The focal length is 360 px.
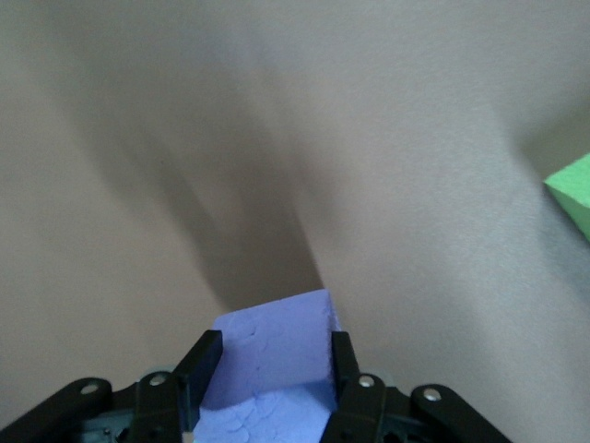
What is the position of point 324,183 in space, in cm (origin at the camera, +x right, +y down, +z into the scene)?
(1.5, -2.3, 19.3)

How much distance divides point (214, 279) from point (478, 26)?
19.4 centimetres

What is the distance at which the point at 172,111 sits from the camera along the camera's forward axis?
19.5 centimetres

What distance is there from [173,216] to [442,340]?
178 mm

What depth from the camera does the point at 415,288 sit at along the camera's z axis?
205 mm

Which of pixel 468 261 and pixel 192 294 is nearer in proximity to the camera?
pixel 468 261

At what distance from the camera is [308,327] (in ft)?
0.493

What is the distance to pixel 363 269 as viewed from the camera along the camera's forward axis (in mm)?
206

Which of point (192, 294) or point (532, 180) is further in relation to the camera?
point (192, 294)

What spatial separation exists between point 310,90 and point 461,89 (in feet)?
0.234

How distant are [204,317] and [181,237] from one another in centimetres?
5.9

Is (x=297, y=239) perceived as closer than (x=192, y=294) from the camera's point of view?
Yes

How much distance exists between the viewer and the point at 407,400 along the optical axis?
0.113 meters

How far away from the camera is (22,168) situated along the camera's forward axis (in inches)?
8.88

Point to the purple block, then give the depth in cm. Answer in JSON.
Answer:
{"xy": [277, 354], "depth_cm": 14.0}

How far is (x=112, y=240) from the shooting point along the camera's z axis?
232mm

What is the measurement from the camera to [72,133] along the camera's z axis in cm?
21.0

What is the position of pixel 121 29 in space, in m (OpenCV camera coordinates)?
(-0.092, -0.102, 0.184)
